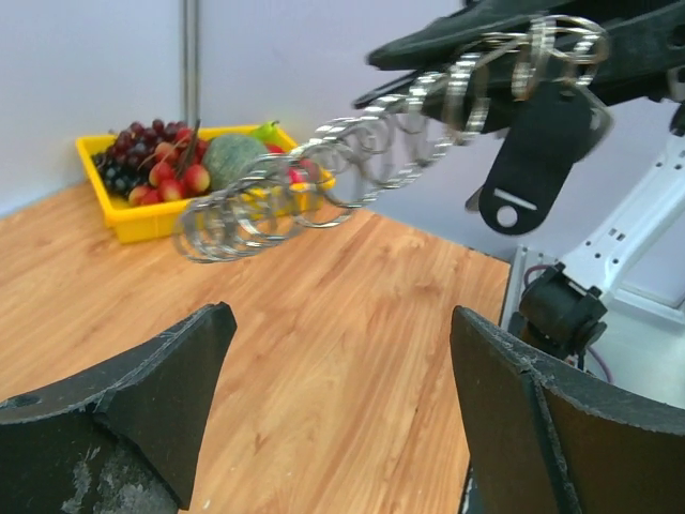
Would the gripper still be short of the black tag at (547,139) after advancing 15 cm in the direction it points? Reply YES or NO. NO
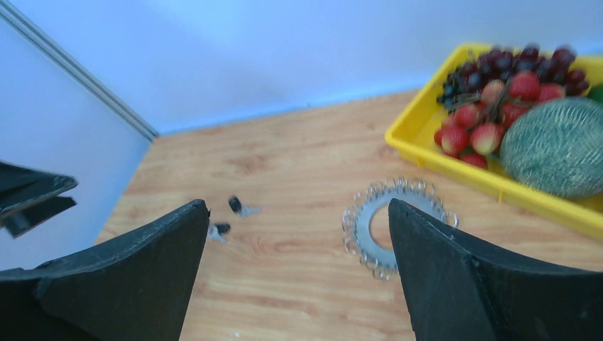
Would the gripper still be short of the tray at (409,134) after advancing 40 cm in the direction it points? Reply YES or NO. NO
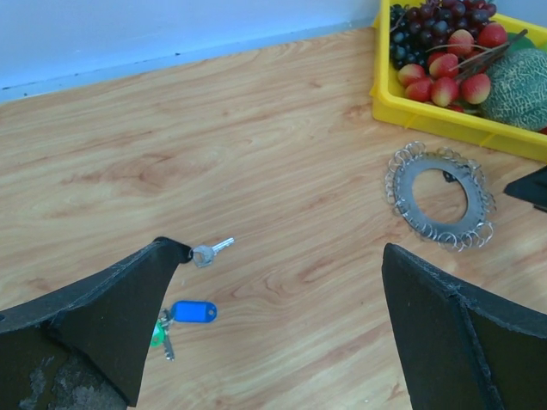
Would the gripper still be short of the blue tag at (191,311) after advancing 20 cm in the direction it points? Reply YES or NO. NO
